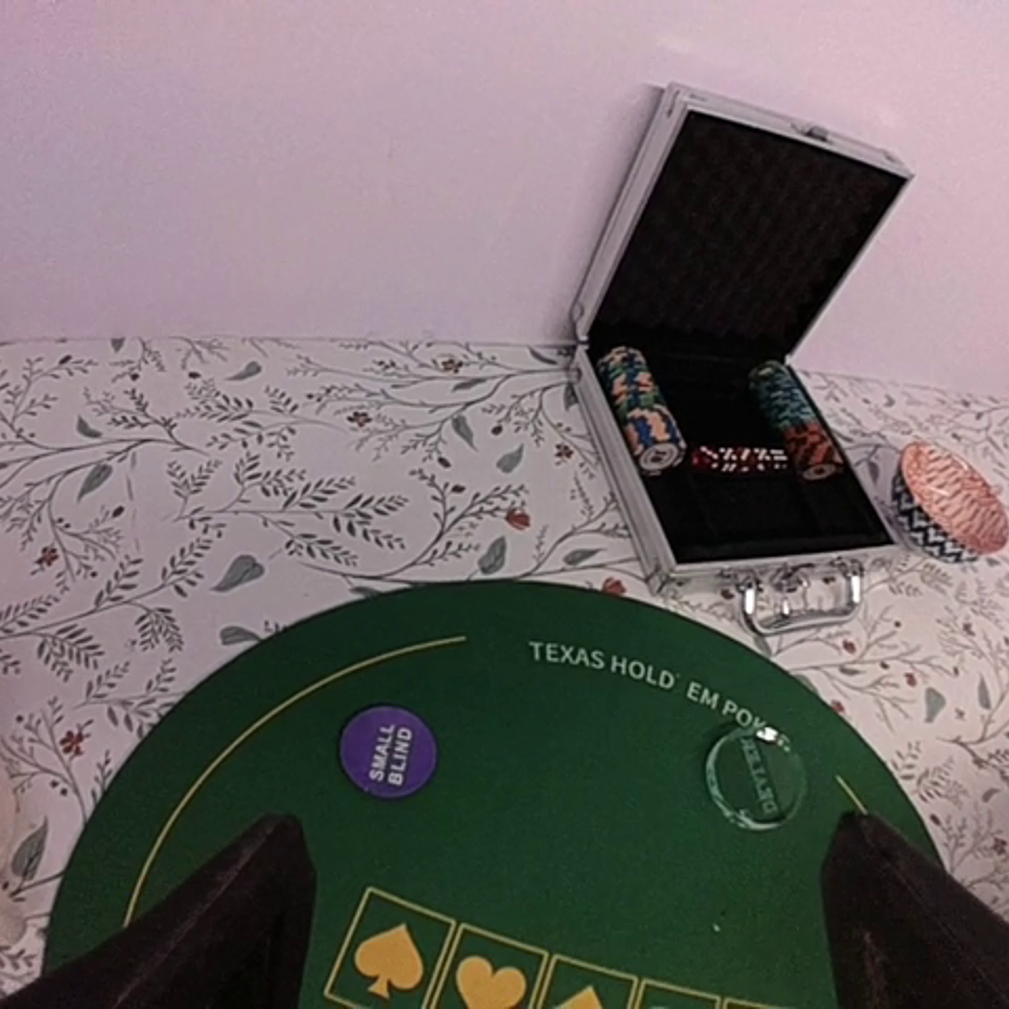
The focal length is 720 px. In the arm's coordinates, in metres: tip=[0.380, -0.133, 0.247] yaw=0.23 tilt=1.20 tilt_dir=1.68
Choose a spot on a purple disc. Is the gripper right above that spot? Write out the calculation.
Purple disc: pixel (387, 751)
Going straight down, the gripper lands at: (407, 965)
Gap right in the picture ~ -0.019 m
Gap up in the picture ~ 0.101 m
Picture right, in the arm's axes = (cos(yaw), sin(yaw)) = (cos(0.23), sin(0.23)) = (0.974, 0.228)
Picture up, in the arm's axes = (-sin(yaw), cos(yaw)) = (-0.228, 0.974)
Move = gap right * picture right + gap up * picture up = -0.019 * (0.974, 0.228) + 0.101 * (-0.228, 0.974) = (-0.042, 0.094) m
Goal = tip + move = (0.380, -0.133) + (-0.042, 0.094) = (0.338, -0.039) m
Length of the move = sqrt((-0.042)**2 + 0.094**2) = 0.103 m
Lined up (within 0.02 m)? 0.103 >= 0.02, so no
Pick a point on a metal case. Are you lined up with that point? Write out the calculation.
Metal case: pixel (747, 572)
Going straight down, the gripper lands at: (407, 965)
Gap right in the picture ~ 0.182 m
Gap up in the picture ~ 0.236 m
Picture right, in the arm's axes = (cos(yaw), sin(yaw)) = (cos(0.23), sin(0.23)) = (0.974, 0.228)
Picture up, in the arm's axes = (-sin(yaw), cos(yaw)) = (-0.228, 0.974)
Move = gap right * picture right + gap up * picture up = 0.182 * (0.974, 0.228) + 0.236 * (-0.228, 0.974) = (0.123, 0.271) m
Goal = tip + move = (0.380, -0.133) + (0.123, 0.271) = (0.503, 0.138) m
Length of the move = sqrt(0.123**2 + 0.271**2) = 0.298 m
Lined up (within 0.02 m)? 0.298 >= 0.02, so no
